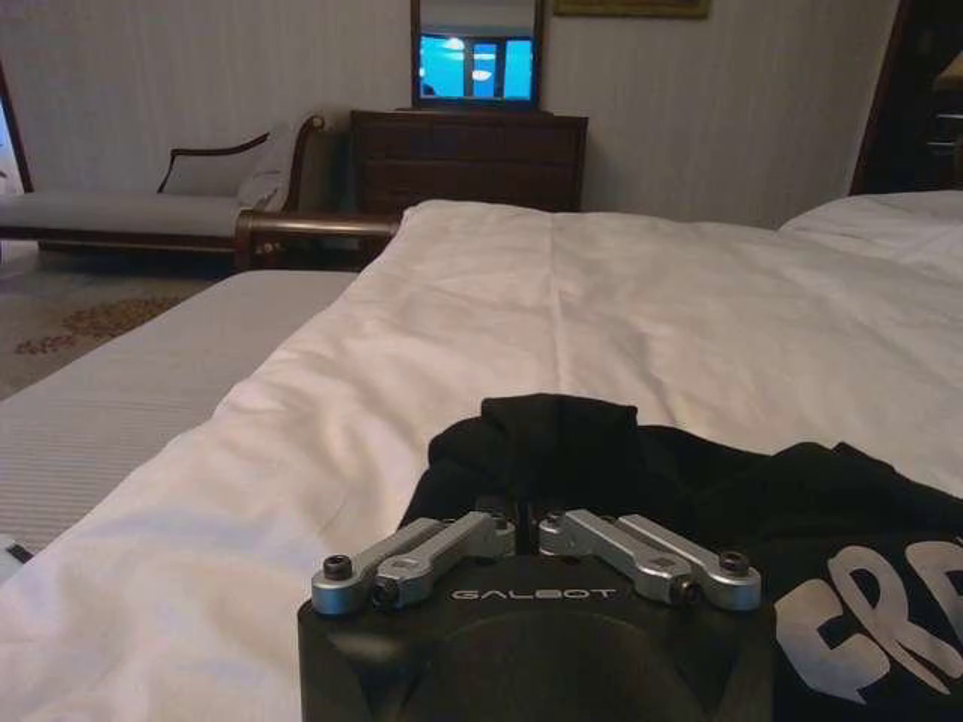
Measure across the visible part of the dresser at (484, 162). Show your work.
Real size ≈ 110.2 cm
Edges: (354, 162), (583, 162)
Size in pixels = 583 - 354 = 229 px
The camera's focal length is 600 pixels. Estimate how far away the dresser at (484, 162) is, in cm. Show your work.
Depth = focal length * real size / size in pixels = 600 * 110.2 / 229 = 288.7 cm
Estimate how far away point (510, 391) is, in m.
0.486
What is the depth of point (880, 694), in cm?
19.2
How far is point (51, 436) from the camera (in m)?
0.740
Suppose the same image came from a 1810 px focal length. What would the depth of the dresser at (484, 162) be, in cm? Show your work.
Depth = focal length * real size / size in pixels = 1810 * 110.2 / 229 = 871.0 cm
